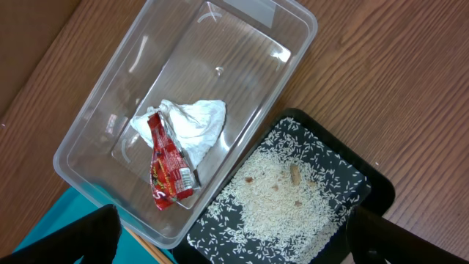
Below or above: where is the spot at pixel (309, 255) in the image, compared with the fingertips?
Below
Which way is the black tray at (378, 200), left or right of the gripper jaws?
right
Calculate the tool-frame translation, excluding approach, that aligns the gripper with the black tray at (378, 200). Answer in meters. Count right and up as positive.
(0.198, -0.149)
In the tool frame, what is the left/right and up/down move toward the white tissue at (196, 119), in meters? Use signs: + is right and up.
(-0.055, -0.058)
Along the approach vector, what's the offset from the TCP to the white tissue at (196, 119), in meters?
0.251
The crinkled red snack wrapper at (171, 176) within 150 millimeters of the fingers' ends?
No
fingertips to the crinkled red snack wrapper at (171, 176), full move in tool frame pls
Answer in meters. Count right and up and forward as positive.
(-0.088, -0.130, 0.211)
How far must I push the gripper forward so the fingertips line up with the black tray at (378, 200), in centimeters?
18.4
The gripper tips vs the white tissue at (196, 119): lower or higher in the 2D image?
Lower
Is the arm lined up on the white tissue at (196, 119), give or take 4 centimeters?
No
